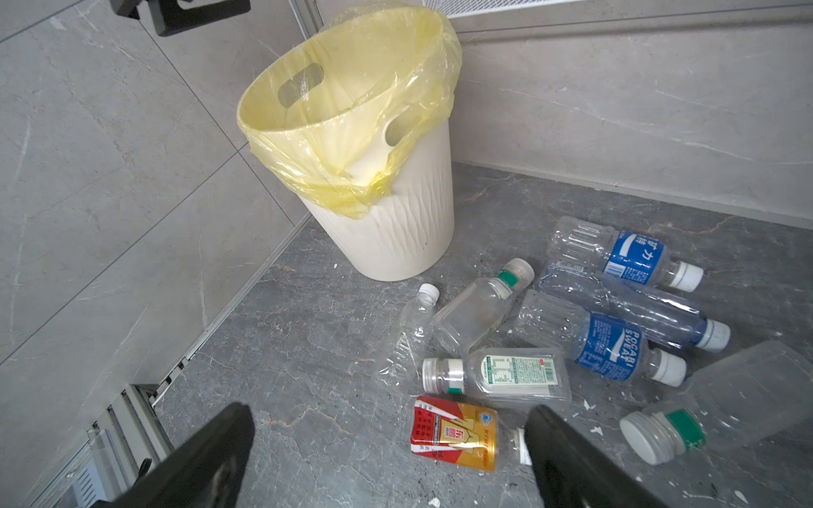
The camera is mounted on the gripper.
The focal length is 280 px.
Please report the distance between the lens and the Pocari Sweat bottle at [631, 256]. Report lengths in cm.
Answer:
approximately 35.4cm
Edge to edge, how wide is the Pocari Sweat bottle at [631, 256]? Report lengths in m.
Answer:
approximately 0.056m
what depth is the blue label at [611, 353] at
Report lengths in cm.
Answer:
approximately 30.5cm
